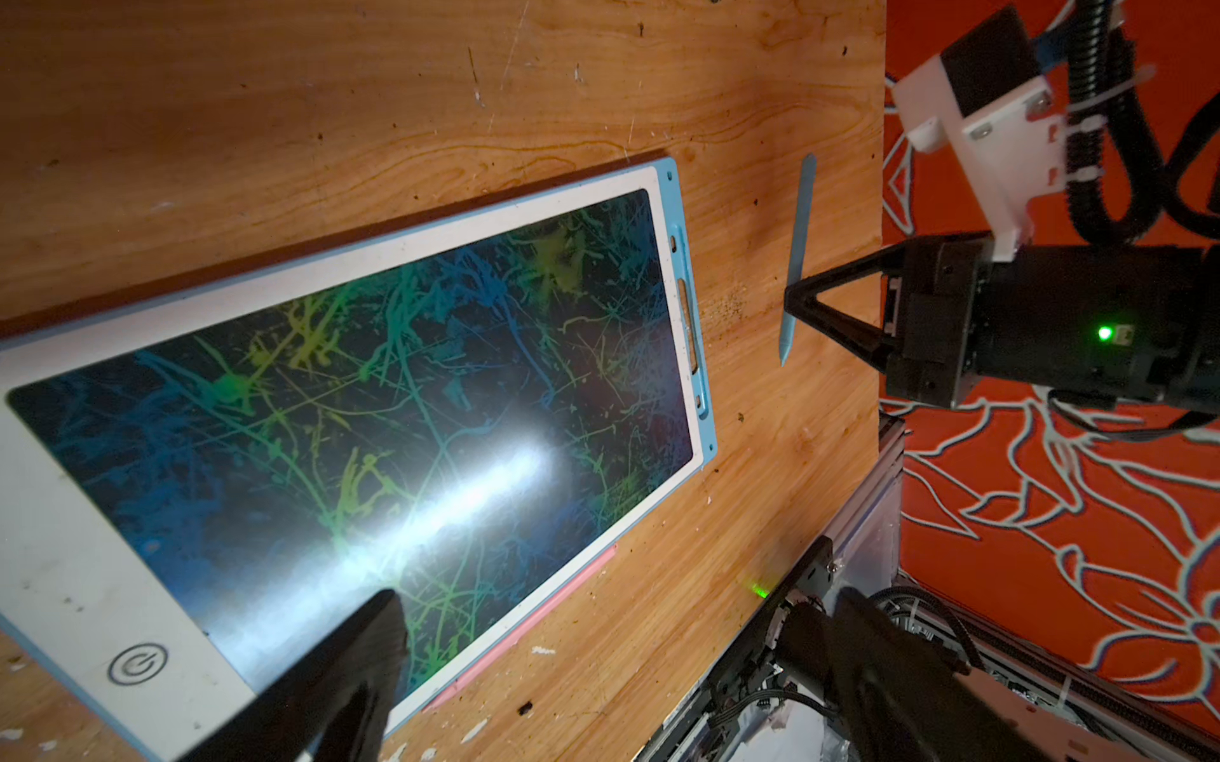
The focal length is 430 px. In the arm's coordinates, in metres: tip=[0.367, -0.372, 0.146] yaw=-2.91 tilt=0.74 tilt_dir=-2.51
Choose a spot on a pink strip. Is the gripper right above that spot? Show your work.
Pink strip: pixel (528, 625)
Spot straight below the gripper: (438, 451)
Gap right in the picture ≈ 0.040 m
Gap up in the picture ≈ -0.105 m
Picture right, in the arm's axes = (cos(yaw), sin(yaw)) = (cos(-2.91), sin(-2.91)) = (-0.973, -0.230)
Picture up, in the arm's axes = (-sin(yaw), cos(yaw)) = (0.230, -0.973)
Move = gap right × picture right + gap up × picture up = 0.040 × (-0.973, -0.230) + (-0.105) × (0.230, -0.973) = (-0.063, 0.093) m
Goal = tip + move = (0.367, -0.372) + (-0.063, 0.093) = (0.304, -0.279) m
Distance to move = √((-0.063)² + 0.093²) = 0.112 m
Lined up (within 0.02 m)? 0.112 ≥ 0.02, so no
